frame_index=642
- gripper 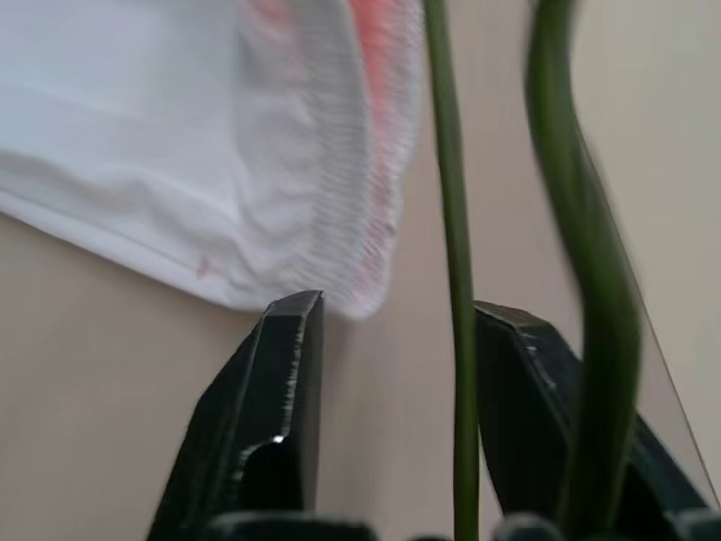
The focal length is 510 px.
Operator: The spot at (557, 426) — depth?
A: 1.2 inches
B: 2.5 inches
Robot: B
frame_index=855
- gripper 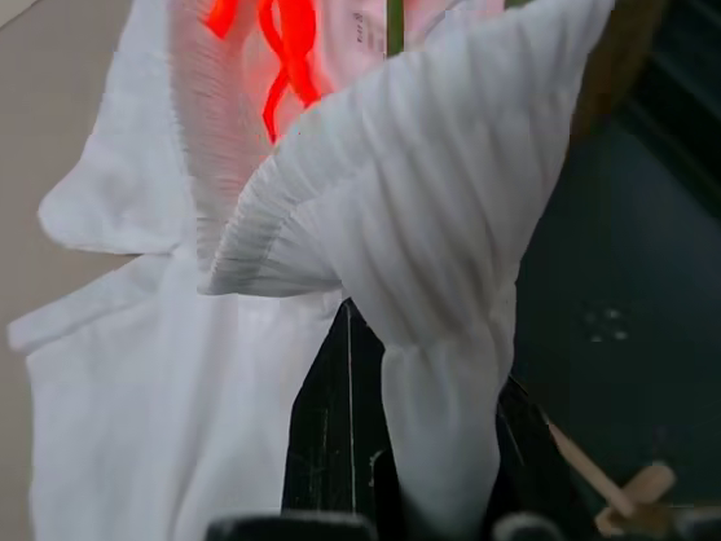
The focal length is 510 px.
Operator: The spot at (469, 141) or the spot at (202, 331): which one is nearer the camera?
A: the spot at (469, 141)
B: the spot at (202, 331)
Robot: A
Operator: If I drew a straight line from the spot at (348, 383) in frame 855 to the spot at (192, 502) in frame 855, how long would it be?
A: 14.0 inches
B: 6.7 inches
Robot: B
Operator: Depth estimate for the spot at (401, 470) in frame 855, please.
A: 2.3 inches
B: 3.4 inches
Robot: A
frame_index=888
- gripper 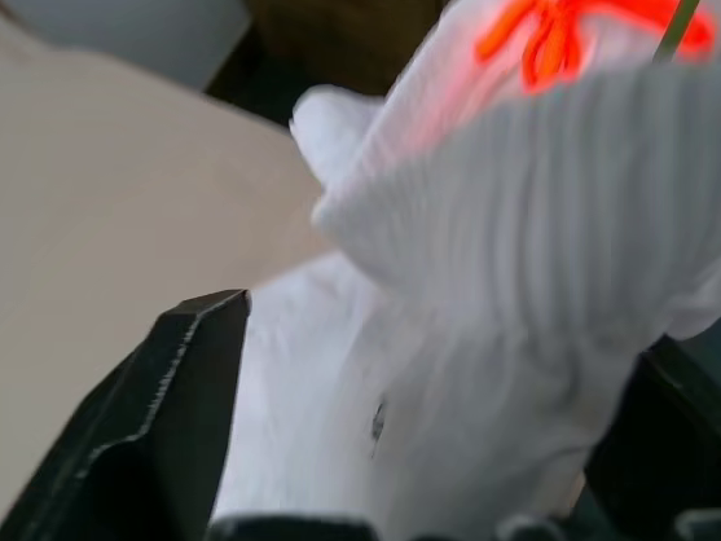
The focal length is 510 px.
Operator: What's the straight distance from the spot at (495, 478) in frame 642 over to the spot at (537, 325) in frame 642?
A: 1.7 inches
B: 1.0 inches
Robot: B
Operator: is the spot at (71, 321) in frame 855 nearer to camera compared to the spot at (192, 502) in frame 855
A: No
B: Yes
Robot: A
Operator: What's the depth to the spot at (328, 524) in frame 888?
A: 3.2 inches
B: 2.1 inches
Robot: B
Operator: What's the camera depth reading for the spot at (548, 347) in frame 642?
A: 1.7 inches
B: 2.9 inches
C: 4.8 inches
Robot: B
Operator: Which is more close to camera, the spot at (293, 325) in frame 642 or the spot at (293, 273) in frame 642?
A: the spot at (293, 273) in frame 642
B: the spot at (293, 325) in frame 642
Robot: B
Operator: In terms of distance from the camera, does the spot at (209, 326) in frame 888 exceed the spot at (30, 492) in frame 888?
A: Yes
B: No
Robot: A
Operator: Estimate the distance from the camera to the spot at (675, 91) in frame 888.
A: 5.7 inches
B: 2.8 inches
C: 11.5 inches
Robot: B
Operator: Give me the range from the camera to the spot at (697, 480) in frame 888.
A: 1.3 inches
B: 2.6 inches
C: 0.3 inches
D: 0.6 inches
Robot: B
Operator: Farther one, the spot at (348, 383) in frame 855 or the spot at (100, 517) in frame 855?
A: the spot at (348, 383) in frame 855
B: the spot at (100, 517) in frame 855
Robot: B
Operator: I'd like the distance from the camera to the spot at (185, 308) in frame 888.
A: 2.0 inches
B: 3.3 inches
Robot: B
